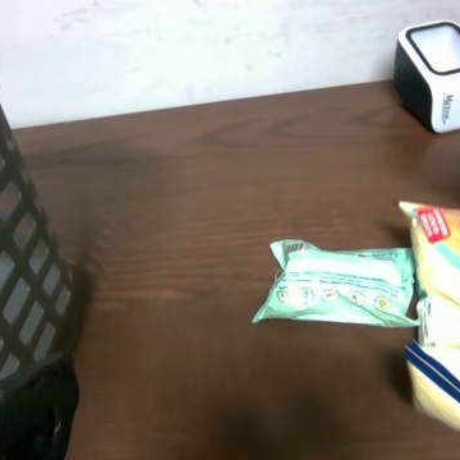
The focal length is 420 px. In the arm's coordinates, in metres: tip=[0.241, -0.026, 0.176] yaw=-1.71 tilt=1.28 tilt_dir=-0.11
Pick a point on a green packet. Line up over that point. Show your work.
Green packet: at (340, 286)
Where the gripper would land: below the image
Gap right in the image ≈ 0.041 m
Gap up in the image ≈ 0.155 m
Image right, in the arm's axes = (cos(yaw), sin(yaw)) = (cos(-1.71), sin(-1.71)) = (-0.139, -0.990)
Image up, in the arm's axes = (-sin(yaw), cos(yaw)) = (0.990, -0.139)
Move = gap right · image right + gap up · image up = 0.041 · (-0.139, -0.990) + 0.155 · (0.990, -0.139) = (0.148, -0.062) m
Target = tip + move = (0.241, -0.026) + (0.148, -0.062) = (0.389, -0.088) m
Length of the move = √(0.148² + (-0.062)²) = 0.160 m
Lined up before moving (within 0.02 m)? 0.160 ≥ 0.02, so no
